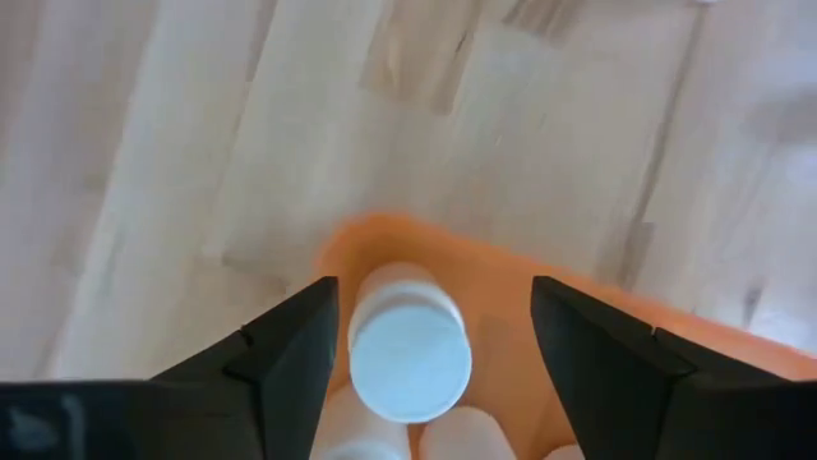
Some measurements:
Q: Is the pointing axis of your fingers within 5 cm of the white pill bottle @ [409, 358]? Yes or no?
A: yes
